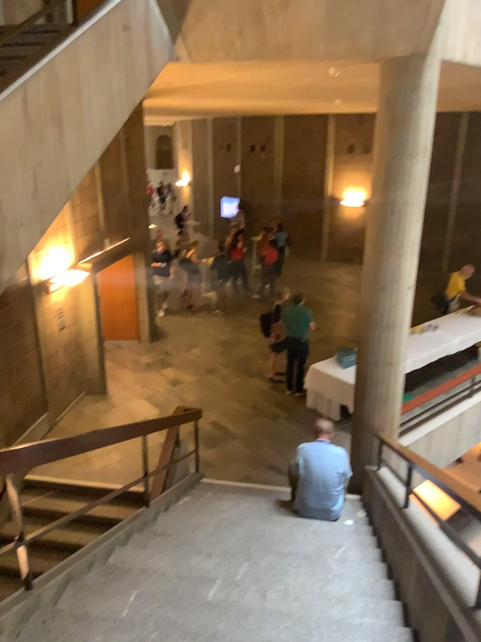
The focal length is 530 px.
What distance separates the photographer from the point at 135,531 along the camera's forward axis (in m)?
3.90

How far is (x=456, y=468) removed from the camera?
2.65 metres

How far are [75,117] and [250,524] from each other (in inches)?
130

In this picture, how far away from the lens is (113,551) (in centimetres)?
343

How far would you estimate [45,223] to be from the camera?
2.95m

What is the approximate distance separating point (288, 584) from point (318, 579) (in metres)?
0.23

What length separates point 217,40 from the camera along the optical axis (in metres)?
4.83

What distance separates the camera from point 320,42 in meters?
4.64

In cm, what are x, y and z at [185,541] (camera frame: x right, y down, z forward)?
(-39, 163, 381)

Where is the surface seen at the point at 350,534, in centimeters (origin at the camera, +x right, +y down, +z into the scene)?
(88, 174, 422)

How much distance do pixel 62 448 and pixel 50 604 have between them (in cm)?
80

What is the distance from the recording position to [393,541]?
358 centimetres

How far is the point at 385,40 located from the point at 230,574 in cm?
424

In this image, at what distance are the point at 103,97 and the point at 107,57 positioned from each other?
0.27m

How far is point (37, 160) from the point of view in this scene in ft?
9.23

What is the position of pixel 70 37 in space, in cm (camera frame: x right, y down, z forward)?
(-98, -160, 308)

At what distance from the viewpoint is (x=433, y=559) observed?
2805mm
